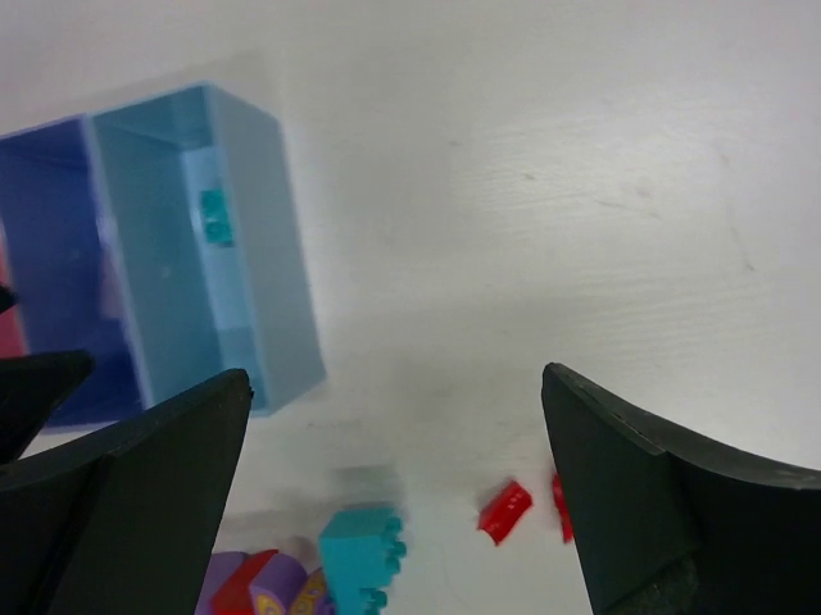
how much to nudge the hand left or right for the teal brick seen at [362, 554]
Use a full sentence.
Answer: The off-center distance of the teal brick seen at [362, 554] from the gripper centerline is 2.3 centimeters left.
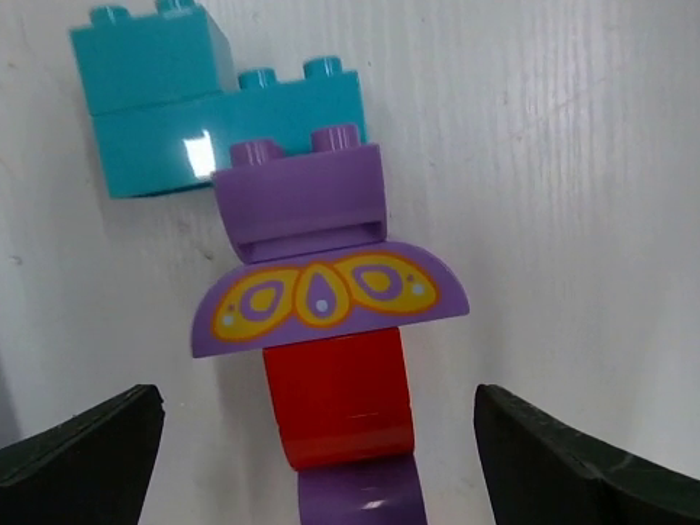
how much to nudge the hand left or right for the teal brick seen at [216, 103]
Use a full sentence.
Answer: The off-center distance of the teal brick seen at [216, 103] from the gripper centerline is 2.2 centimeters left.
